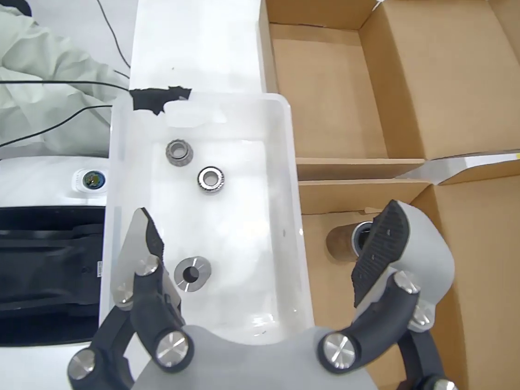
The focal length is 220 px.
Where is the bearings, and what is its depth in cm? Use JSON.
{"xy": [180, 152], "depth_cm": 32.4}
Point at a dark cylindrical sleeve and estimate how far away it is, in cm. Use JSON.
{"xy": [343, 242], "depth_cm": 28.3}
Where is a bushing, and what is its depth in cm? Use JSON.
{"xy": [193, 274], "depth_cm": 25.8}
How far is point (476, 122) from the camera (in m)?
0.303
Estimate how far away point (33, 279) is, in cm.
50.1
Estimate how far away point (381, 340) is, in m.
0.063
